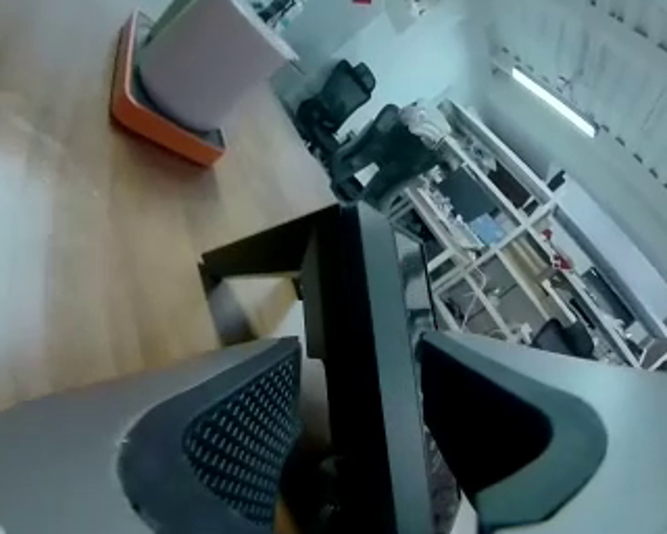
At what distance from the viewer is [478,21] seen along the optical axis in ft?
7.76

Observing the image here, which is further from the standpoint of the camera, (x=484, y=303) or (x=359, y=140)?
(x=484, y=303)

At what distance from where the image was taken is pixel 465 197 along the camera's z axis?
276.5cm

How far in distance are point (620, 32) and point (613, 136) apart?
1421 millimetres

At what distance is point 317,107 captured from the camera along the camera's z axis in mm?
2270

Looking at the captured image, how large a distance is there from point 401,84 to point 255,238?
3208 mm

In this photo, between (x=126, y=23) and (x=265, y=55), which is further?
(x=126, y=23)

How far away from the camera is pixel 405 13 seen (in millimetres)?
1989

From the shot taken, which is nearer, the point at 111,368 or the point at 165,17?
the point at 111,368

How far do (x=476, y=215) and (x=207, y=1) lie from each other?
2922 mm

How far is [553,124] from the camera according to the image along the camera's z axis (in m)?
2.94

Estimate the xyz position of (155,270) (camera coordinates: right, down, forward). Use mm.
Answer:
(-85, 5, 144)

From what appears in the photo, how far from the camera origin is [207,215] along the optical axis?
7.85 inches

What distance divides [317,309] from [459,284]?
337.5 cm

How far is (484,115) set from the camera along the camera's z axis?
11.857ft

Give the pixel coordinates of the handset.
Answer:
(363, 434)

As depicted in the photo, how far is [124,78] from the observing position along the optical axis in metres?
0.16

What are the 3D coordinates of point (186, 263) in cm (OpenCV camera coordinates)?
(-7.9, 0.1, 16.4)
